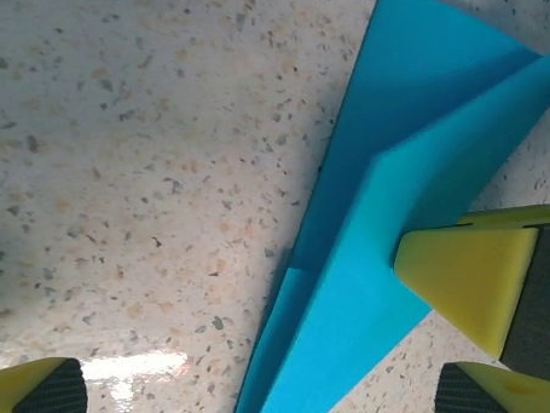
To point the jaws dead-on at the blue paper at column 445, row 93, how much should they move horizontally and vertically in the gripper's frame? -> 65 mm right and 33 mm up to line up with the blue paper.
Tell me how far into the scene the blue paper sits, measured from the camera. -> I'd estimate 167 mm.
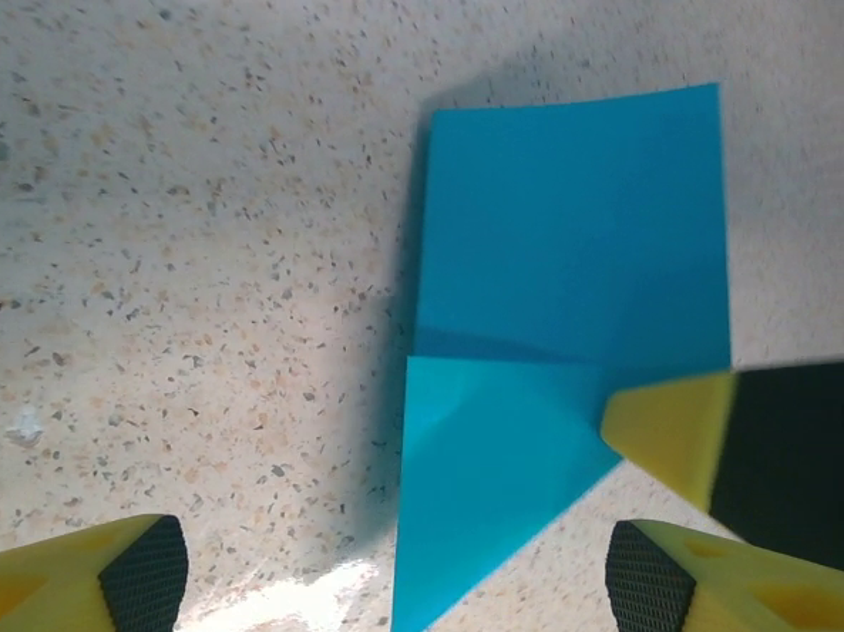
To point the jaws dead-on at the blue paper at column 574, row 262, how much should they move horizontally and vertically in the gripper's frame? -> 62 mm right and 9 mm up to line up with the blue paper at column 574, row 262.
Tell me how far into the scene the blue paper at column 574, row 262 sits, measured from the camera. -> I'd estimate 194 mm.
